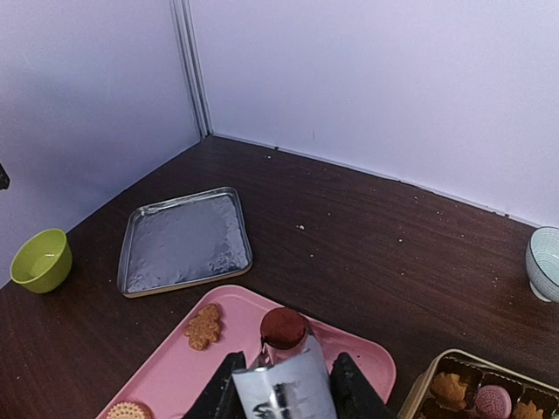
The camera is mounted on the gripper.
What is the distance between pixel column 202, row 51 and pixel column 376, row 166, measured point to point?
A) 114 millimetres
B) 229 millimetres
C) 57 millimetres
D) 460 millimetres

D) 460 millimetres

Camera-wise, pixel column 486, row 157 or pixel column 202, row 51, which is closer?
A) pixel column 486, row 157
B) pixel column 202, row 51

A) pixel column 486, row 157

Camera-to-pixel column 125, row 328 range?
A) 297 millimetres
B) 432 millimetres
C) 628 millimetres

A) 297 millimetres

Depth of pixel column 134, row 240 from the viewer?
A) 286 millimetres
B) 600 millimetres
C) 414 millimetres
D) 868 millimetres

C) 414 millimetres

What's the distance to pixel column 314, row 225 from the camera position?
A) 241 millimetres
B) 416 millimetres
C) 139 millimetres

B) 416 millimetres

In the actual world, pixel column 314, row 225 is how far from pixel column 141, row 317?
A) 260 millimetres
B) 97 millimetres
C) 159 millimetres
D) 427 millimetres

A) 260 millimetres

